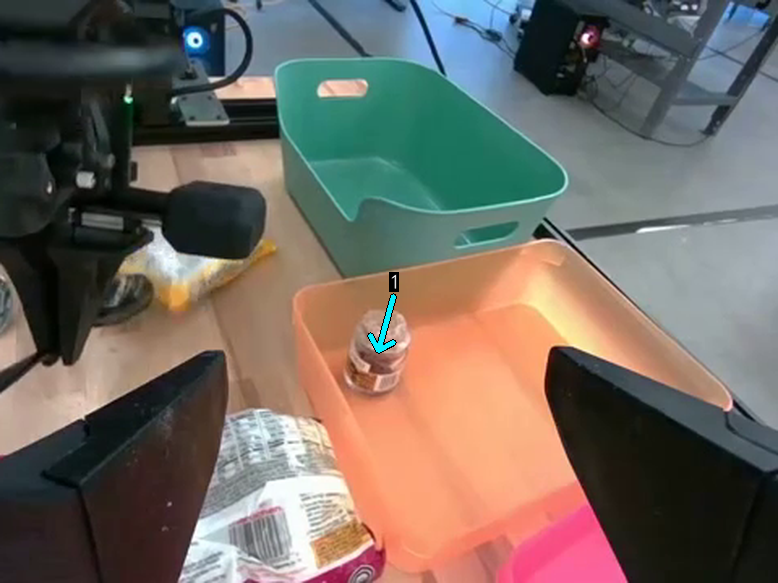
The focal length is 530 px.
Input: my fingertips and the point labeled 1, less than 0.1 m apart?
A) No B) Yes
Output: A
